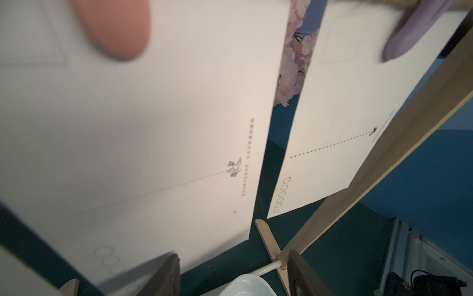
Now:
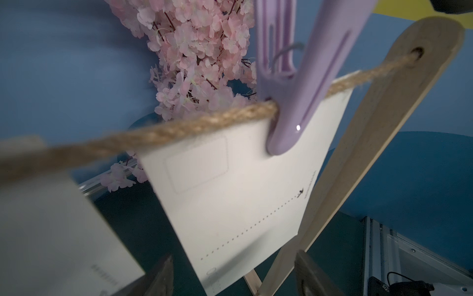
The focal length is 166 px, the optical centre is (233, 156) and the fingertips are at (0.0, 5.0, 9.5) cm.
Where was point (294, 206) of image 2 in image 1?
[362, 146]
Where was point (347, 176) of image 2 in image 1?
[412, 134]
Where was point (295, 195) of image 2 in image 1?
[369, 131]
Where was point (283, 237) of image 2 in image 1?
[335, 181]
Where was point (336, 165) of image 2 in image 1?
[407, 118]
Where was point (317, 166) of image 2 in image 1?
[399, 104]
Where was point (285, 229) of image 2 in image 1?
[345, 170]
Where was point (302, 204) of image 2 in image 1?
[368, 147]
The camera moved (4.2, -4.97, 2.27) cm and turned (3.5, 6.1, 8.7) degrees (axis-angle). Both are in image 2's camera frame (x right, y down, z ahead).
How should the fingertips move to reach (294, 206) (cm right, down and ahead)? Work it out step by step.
In image 1: (362, 146)
Lens distortion: small
With the camera's turn undone = (362, 146) rotated by (-3.5, -6.1, -8.7) degrees = (333, 140)
Disparity in y = 140 - 206 = -66 px
Pixels from centre = 140 - 156 = -16 px
Depth = (focal length * move down - pixels from centre * move ahead) / disparity = (166 * (-4.97) - (-16) * 2.27) / (-66) = (-825.02 - (-36.32)) / (-66) = -788.7 / (-66) = 12.0 cm
Right of the camera: about 4.4 cm
Down from the camera: about 3.4 cm
From the fingertips = (right, down, depth) - fingertips = (4.4, 3.4, 12.0) - (0.0, 5.0, 9.5) = (4.4, -1.6, 2.5) cm
If I closed now, would that point be between the fingertips? no
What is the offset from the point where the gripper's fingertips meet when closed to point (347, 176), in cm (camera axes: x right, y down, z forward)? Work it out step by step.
In image 1: (412, 134)
Lens distortion: small
With the camera's turn undone = (412, 134) rotated by (-3.5, -6.1, -8.7) degrees = (372, 123)
Disparity in y = 123 - 176 = -53 px
Pixels from centre = 123 - 156 = -33 px
Depth = (focal length * move down - pixels from centre * move ahead) / disparity = (166 * (-4.97) - (-33) * 2.27) / (-53) = (-825.02 - (-74.91)) / (-53) = -750.11 / (-53) = 14.2 cm
Right of the camera = (x - centre x) * depth / focal length = (347 - 233) * 14.2 / 166 = 9.8 cm
Down from the camera = (y - centre y) * depth / focal length = (176 - 156) * 14.2 / 166 = 1.7 cm
From the fingertips = (right, down, depth) - fingertips = (9.8, 1.7, 14.2) - (0.0, 5.0, 9.5) = (9.8, -3.3, 4.7) cm
If I closed now, would that point be between the fingertips? no
